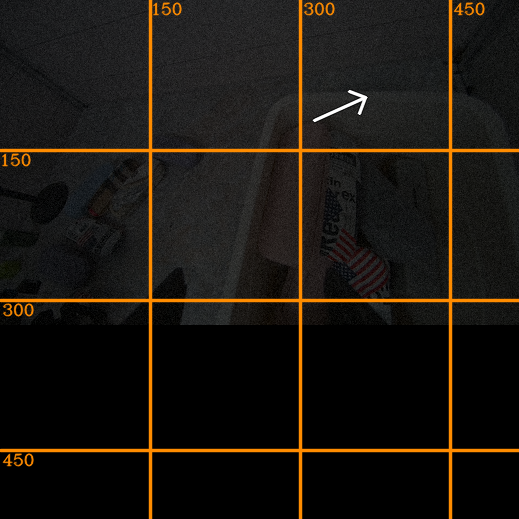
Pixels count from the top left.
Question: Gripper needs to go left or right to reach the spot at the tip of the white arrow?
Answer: right

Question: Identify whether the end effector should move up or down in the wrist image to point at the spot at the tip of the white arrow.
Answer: up

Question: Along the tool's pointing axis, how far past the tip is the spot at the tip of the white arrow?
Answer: roughly 17.6 cm

